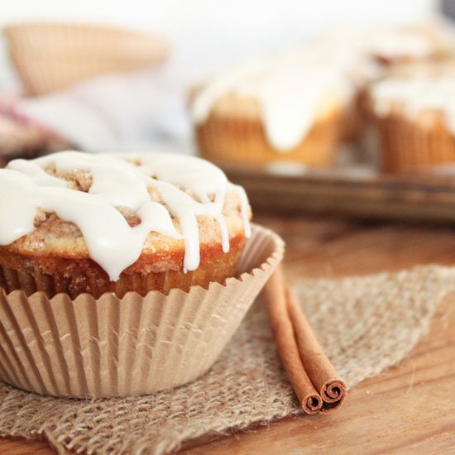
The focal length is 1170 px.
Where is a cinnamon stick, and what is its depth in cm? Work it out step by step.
Position in the image: (289, 342)
Endpoints: (269, 280), (310, 412)
Apparent size = √((310 − 269)² + (412 − 280)²) = 138 px
Real size ≈ 3.9 cm
Depth = focal length × real size ÷ apparent size = 1170 × 3.9 ÷ 138 = 33.1 cm
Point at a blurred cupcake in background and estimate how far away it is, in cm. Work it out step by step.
Position in the image: (271, 112)
Endpoints: (193, 122), (351, 97)
Apparent size = √((351 − 193)² + (122 − 97)²) = 160 px
Real size ≈ 6.6 cm
Depth = focal length × real size ÷ apparent size = 1170 × 6.6 ÷ 160 = 48.3 cm
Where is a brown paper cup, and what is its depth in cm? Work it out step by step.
Position in the image: (77, 53)
Endpoints: (11, 56), (166, 48)
Apparent size = √((166 − 11)² + (56 − 48)²) = 155 px
Real size ≈ 7.7 cm
Depth = focal length × real size ÷ apparent size = 1170 × 7.7 ÷ 155 = 58.1 cm
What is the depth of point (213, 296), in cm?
31.2
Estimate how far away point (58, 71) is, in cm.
57.9
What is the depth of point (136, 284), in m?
0.311
